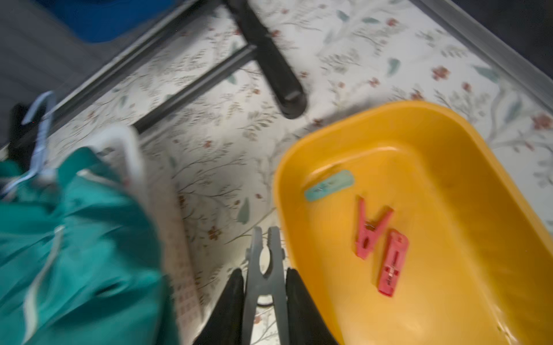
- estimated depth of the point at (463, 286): 17 centimetres.
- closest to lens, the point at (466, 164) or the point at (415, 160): The point at (466, 164).
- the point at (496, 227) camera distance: 15 centimetres.
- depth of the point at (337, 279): 20 centimetres.
